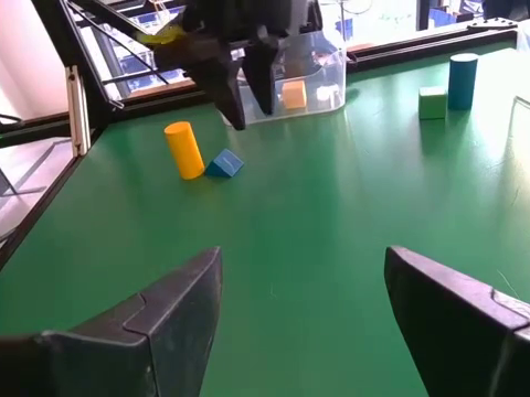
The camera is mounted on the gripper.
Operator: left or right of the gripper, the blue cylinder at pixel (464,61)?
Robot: right
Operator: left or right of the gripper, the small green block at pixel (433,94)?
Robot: right
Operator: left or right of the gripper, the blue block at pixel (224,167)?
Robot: left
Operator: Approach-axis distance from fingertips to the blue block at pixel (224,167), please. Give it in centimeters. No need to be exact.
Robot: 31
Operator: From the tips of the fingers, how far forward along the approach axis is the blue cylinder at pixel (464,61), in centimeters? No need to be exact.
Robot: 37
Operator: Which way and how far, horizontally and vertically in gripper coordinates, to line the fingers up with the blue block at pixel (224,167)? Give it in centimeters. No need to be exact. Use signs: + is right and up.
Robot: (-7, -6)
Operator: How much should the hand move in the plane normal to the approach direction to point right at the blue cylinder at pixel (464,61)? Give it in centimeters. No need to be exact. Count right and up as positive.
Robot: (22, 6)
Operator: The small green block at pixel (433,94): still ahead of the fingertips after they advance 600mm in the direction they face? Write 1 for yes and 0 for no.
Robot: 0
